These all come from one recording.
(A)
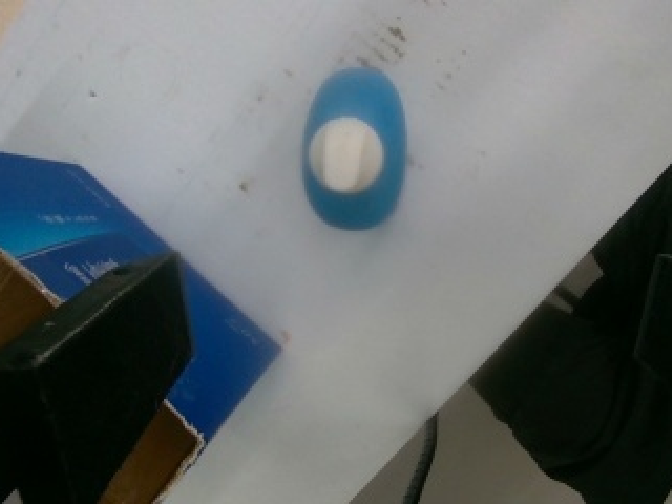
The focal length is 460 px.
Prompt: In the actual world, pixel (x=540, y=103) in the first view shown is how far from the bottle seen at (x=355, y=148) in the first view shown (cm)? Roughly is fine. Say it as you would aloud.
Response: Twenty-four centimetres.

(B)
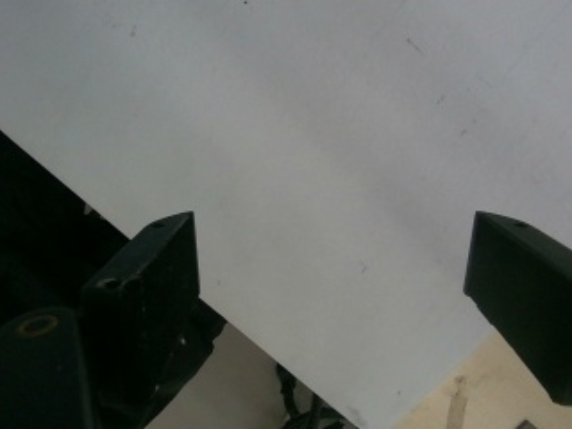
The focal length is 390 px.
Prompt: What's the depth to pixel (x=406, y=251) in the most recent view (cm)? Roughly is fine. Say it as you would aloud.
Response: Twenty-eight centimetres.

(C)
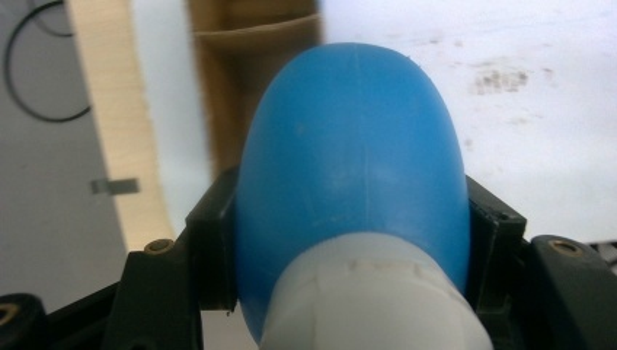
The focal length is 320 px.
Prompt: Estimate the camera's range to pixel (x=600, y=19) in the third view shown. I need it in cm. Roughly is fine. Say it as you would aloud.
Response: Thirty-nine centimetres.

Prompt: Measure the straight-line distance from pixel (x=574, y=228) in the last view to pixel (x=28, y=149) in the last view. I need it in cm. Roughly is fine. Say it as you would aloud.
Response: One hundred fifty-two centimetres.

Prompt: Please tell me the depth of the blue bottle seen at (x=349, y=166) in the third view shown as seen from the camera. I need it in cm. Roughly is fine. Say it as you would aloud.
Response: Seven centimetres.

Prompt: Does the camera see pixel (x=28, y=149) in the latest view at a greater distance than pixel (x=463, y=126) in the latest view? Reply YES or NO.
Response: YES.

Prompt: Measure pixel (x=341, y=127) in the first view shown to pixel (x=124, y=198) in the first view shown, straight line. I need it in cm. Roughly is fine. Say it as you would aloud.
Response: Twenty-nine centimetres.

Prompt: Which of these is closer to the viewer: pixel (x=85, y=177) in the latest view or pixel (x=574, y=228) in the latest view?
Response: Pixel (x=574, y=228) in the latest view.

